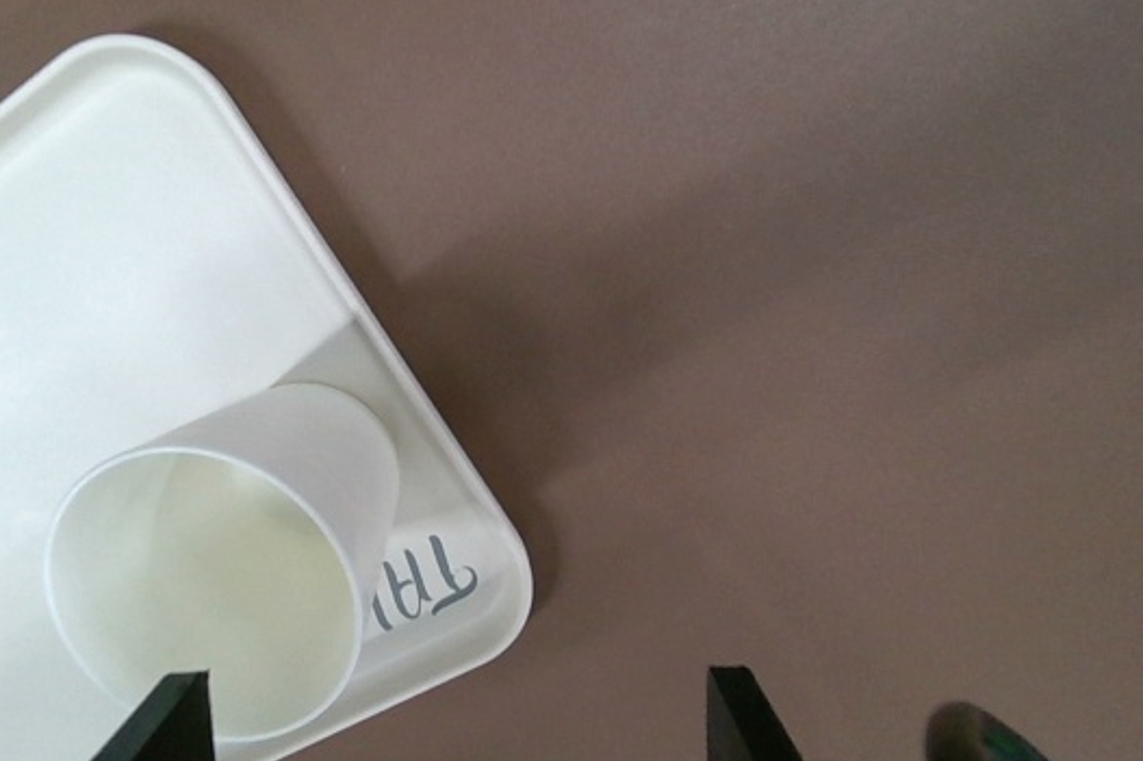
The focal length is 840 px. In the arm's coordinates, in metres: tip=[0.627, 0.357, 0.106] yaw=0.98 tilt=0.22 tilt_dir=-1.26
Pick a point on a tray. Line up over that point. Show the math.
Tray: at (14, 285)
Going straight down, the gripper lands at: (523, 468)
Error right in the picture ≈ -0.161 m
Error up in the picture ≈ 0.059 m
Picture right, in the arm's axes = (cos(yaw), sin(yaw)) = (cos(0.98), sin(0.98)) = (0.557, 0.830)
Picture up, in the arm's axes = (-sin(yaw), cos(yaw)) = (-0.830, 0.557)
Move = error right × picture right + error up × picture up = -0.161 × (0.557, 0.830) + 0.059 × (-0.830, 0.557) = (-0.139, -0.101) m
Target = tip + move = (0.627, 0.357) + (-0.139, -0.101) = (0.488, 0.256) m
Distance to move = √((-0.139)² + (-0.101)²) = 0.172 m
Lined up already (within 0.02 m)? 0.172 ≥ 0.02, so no
